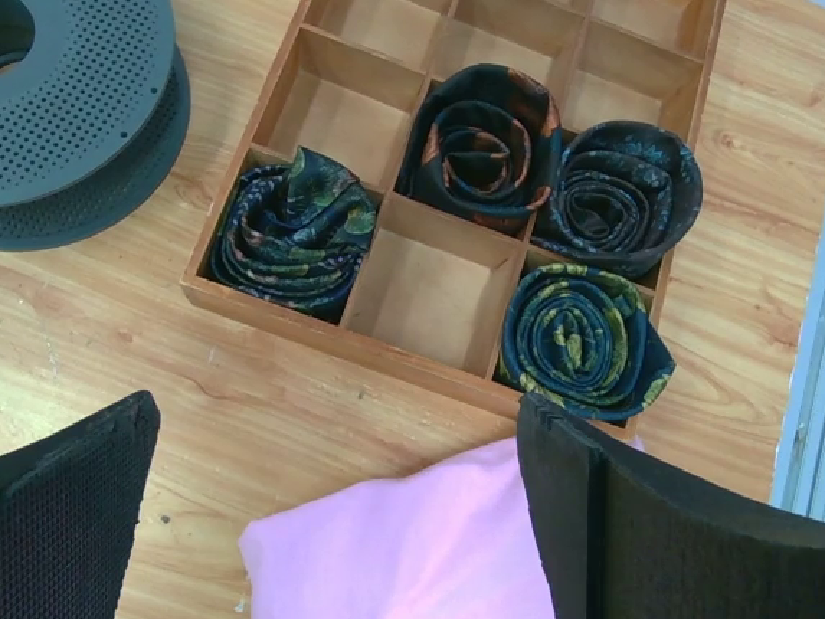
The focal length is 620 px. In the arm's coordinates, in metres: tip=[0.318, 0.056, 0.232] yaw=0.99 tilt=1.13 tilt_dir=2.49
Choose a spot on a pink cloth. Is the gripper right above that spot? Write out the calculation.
Pink cloth: at (400, 582)
Where the gripper would land: (299, 455)
Offset right in the image ≈ 0.054 m
Offset up in the image ≈ -0.066 m
Image right, in the arm's axes = (cos(yaw), sin(yaw)) = (cos(0.99), sin(0.99)) = (0.549, 0.836)
Image up, in the arm's axes = (-sin(yaw), cos(yaw)) = (-0.836, 0.549)
Move = offset right × image right + offset up × image up = 0.054 × (0.549, 0.836) + (-0.066) × (-0.836, 0.549) = (0.085, 0.009) m
New position = tip + move = (0.318, 0.056) + (0.085, 0.009) = (0.403, 0.065) m
Distance to move = √(0.085² + 0.009²) = 0.085 m
Lined up (within 0.02 m)? 0.085 ≥ 0.02, so no
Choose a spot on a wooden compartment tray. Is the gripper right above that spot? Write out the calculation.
Wooden compartment tray: at (612, 42)
Where the gripper would land: (299, 455)
Offset right in the image ≈ 0.197 m
Offset up in the image ≈ 0.269 m
Image right, in the arm's axes = (cos(yaw), sin(yaw)) = (cos(0.99), sin(0.99)) = (0.549, 0.836)
Image up, in the arm's axes = (-sin(yaw), cos(yaw)) = (-0.836, 0.549)
Move = offset right × image right + offset up × image up = 0.197 × (0.549, 0.836) + 0.269 × (-0.836, 0.549) = (-0.117, 0.312) m
New position = tip + move = (0.318, 0.056) + (-0.117, 0.312) = (0.201, 0.368) m
Distance to move = √((-0.117)² + 0.312²) = 0.333 m
Lined up (within 0.02 m)? 0.333 ≥ 0.02, so no
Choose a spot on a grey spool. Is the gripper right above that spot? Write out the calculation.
Grey spool: at (23, 151)
Where the gripper would land: (299, 455)
Offset right in the image ≈ -0.146 m
Offset up in the image ≈ 0.144 m
Image right, in the arm's axes = (cos(yaw), sin(yaw)) = (cos(0.99), sin(0.99)) = (0.549, 0.836)
Image up, in the arm's axes = (-sin(yaw), cos(yaw)) = (-0.836, 0.549)
Move = offset right × image right + offset up × image up = -0.146 × (0.549, 0.836) + 0.144 × (-0.836, 0.549) = (-0.201, -0.043) m
New position = tip + move = (0.318, 0.056) + (-0.201, -0.043) = (0.117, 0.013) m
Distance to move = √((-0.201)² + (-0.043)²) = 0.206 m
Lined up (within 0.02 m)? 0.206 ≥ 0.02, so no
